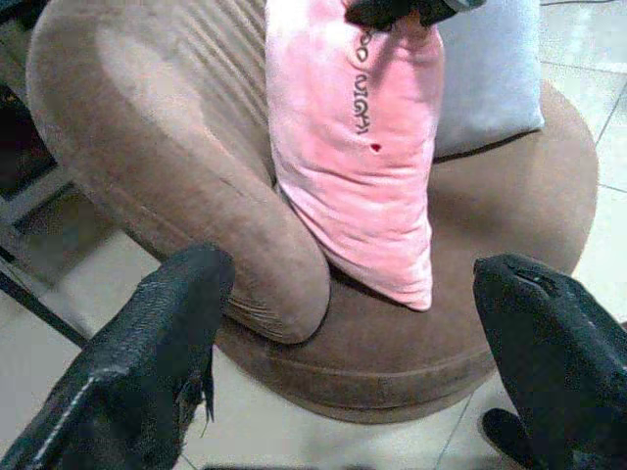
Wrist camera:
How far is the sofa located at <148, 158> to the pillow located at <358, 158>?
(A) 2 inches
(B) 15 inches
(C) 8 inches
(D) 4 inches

(C)

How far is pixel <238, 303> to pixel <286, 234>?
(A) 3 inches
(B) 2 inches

(A)

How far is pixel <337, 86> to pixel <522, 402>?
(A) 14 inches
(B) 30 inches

(A)

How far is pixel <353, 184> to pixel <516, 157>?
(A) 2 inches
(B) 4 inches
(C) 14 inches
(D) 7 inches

(C)

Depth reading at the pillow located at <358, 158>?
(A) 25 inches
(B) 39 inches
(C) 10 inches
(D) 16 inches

(D)

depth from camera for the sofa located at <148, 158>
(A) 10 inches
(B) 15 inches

(B)

